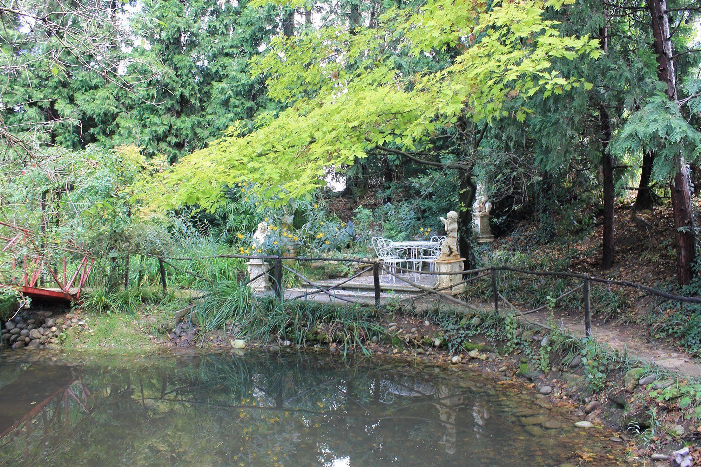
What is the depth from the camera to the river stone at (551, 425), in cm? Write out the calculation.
Edge pixels: (541, 424), (561, 424)
Physical span across the line of sight: about 19.5 cm
Apparent span = 561 - 541 = 20 px
Focal length: about 490 px
Depth = focal length * physical span / apparent span = 490 * 19.5 / 20 = 477.8 cm
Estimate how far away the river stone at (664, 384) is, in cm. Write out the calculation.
Edge pixels: (652, 385), (674, 383)
Physical span across the line of sight: about 18.7 cm
Apparent span = sqrt((674 - 652)^2 + (385 - 383)^2) = 22 px
Depth = focal length * physical span / apparent span = 490 * 18.7 / 22 = 416.5 cm
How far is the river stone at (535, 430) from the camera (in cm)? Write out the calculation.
Edge pixels: (525, 426), (543, 435)
Physical span across the line of sight: about 18.5 cm
Apparent span = sqrt((543 - 525)^2 + (435 - 426)^2) = 20 px
Depth = focal length * physical span / apparent span = 490 * 18.5 / 20 = 453.2 cm
